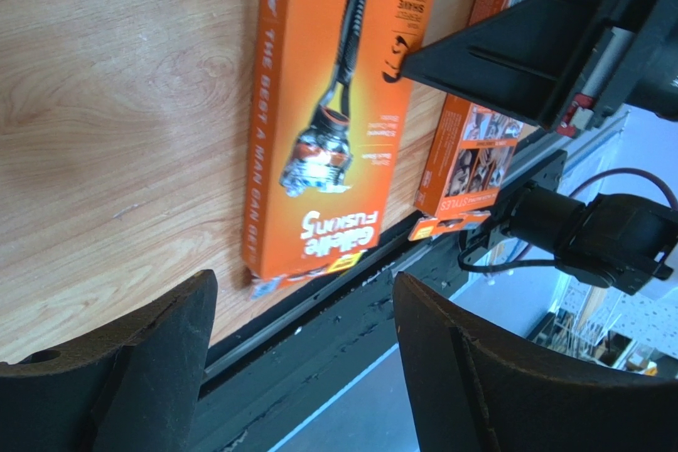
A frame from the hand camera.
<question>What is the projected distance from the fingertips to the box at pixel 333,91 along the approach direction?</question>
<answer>about 0.111 metres</answer>
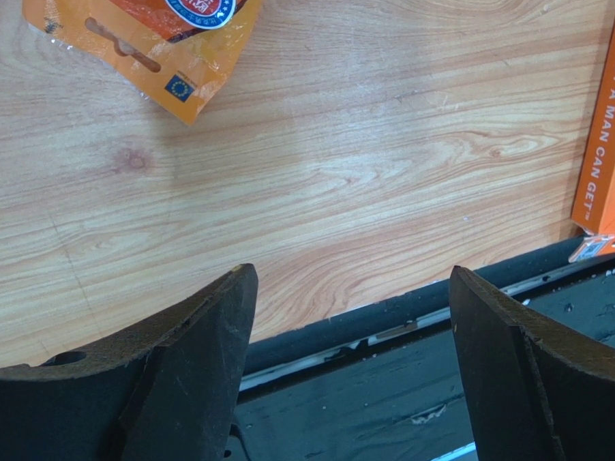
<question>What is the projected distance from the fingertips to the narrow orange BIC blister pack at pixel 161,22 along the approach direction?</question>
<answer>about 0.076 metres</answer>
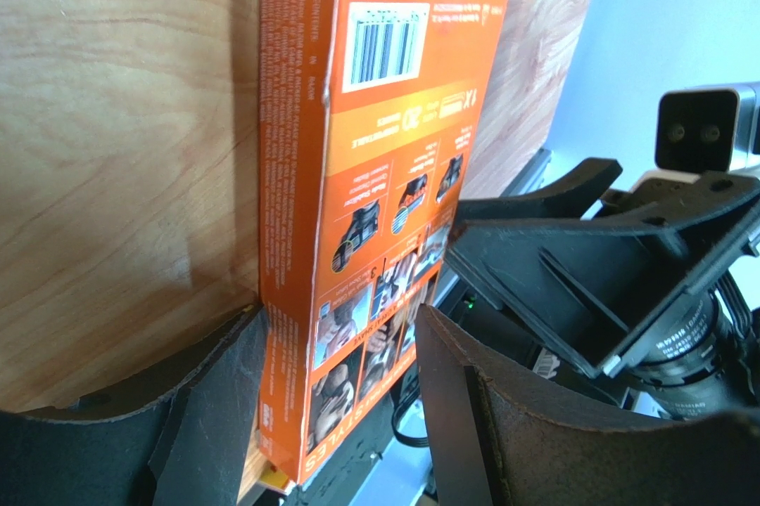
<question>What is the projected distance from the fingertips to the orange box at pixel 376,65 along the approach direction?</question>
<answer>about 0.024 metres</answer>
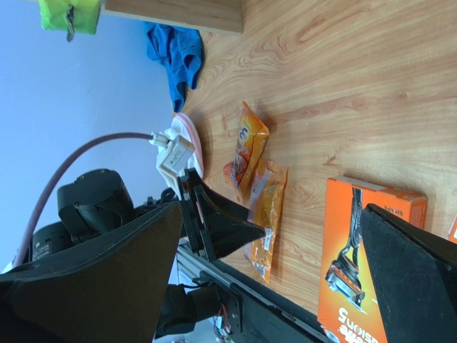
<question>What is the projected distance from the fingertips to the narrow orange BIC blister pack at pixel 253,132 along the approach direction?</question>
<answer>about 0.242 metres</answer>
